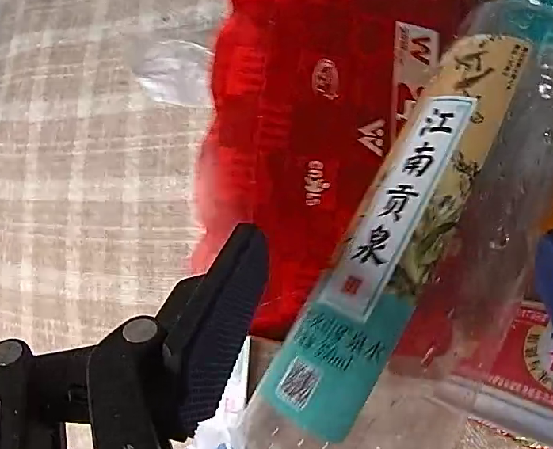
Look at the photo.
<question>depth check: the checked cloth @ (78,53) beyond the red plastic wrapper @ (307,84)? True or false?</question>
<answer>true</answer>
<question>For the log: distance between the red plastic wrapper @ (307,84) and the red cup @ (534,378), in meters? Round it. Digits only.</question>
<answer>0.12</answer>
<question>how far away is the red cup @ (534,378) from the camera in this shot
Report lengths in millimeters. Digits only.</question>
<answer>124</answer>
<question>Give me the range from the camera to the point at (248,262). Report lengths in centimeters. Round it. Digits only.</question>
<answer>11</answer>
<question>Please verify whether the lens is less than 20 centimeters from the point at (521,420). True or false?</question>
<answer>true</answer>
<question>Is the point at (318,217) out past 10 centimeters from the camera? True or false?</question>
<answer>true</answer>
